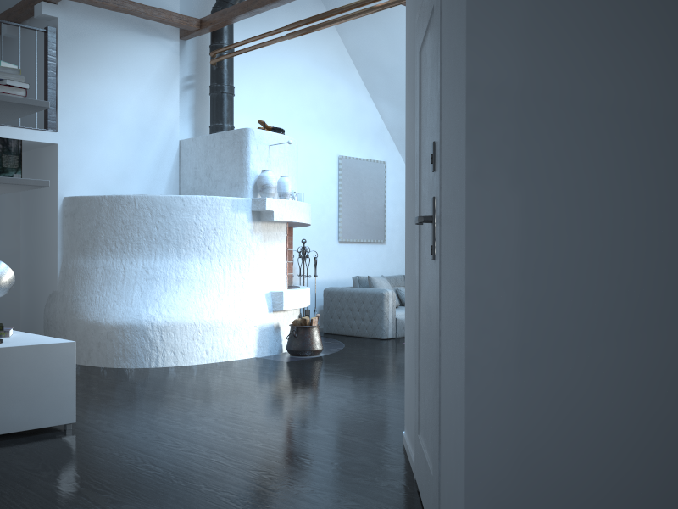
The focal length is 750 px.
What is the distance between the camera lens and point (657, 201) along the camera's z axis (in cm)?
154

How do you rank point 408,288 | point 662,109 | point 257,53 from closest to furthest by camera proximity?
point 662,109 < point 408,288 < point 257,53

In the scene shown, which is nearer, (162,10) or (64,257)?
(64,257)

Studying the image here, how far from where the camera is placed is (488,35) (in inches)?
72.0

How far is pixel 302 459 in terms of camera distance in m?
3.69

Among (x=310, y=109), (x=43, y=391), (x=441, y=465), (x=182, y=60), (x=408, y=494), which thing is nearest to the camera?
(x=441, y=465)

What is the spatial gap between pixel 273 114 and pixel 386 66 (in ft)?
6.05

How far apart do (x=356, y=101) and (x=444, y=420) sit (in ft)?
28.8

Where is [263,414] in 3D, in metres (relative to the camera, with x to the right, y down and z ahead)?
(-0.48, 1.01, 4.74)

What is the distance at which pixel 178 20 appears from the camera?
8033 mm

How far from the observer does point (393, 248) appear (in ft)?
36.9

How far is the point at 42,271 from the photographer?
7614 mm

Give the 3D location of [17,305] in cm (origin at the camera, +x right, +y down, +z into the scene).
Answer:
(-345, 55, 798)

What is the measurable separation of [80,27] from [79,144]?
1.18 meters

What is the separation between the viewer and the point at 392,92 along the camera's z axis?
1058 cm

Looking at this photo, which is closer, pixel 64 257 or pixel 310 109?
pixel 64 257

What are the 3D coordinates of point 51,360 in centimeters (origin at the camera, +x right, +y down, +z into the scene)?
(-162, 60, 420)

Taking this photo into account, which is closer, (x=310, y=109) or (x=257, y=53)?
(x=257, y=53)

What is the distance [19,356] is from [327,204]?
6514mm

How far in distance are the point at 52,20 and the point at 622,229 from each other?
7177mm

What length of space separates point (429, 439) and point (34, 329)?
606cm

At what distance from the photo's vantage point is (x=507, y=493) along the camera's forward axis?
178cm

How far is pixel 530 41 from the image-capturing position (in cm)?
175
